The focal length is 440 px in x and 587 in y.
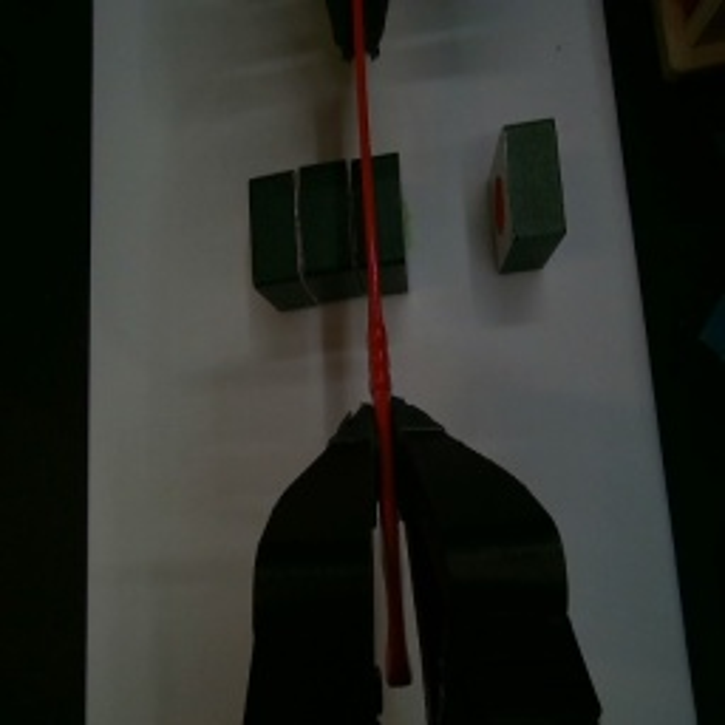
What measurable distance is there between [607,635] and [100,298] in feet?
0.908

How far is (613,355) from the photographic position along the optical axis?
202 mm

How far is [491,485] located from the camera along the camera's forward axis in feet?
0.281

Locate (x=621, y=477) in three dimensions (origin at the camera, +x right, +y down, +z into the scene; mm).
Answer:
(114, 38, 196)

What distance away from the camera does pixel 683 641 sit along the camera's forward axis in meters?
0.185

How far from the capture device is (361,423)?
4.59 inches

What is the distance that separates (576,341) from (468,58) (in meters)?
0.121

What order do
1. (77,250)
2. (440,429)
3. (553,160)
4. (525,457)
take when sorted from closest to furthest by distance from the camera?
(440,429)
(553,160)
(525,457)
(77,250)

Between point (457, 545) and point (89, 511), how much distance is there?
0.220m

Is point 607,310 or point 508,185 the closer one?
point 508,185

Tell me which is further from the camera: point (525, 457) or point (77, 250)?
point (77, 250)

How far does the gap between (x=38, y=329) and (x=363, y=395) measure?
18.2 cm

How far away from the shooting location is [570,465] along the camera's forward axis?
19.9 cm

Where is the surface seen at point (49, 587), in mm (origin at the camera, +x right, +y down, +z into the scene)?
(-160, 85, 221)

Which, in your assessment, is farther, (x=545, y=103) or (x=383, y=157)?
(x=545, y=103)

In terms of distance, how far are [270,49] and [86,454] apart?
0.190 m

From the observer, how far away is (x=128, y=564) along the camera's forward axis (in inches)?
8.58

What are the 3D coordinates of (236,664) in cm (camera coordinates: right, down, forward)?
(-6.0, 10.5, 20.6)

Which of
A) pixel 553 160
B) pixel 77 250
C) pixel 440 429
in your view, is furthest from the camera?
pixel 77 250

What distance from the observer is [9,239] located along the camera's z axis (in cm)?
24.9

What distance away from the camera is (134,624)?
8.43 inches

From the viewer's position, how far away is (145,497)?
8.70 inches

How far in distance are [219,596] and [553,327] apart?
0.185m
